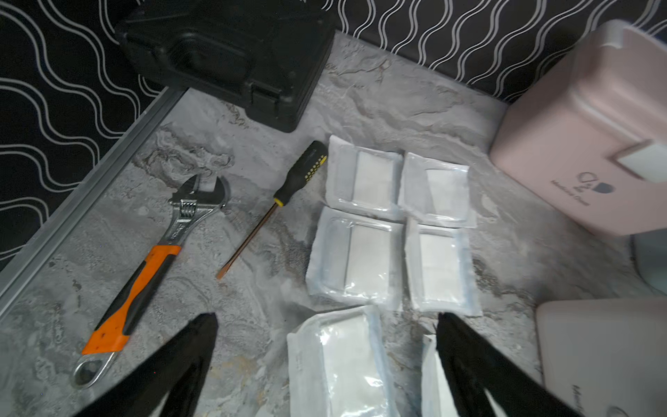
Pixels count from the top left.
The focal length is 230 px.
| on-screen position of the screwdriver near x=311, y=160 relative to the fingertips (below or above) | above |
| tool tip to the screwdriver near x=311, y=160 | 22 cm |
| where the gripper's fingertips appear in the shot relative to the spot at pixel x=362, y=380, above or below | above |
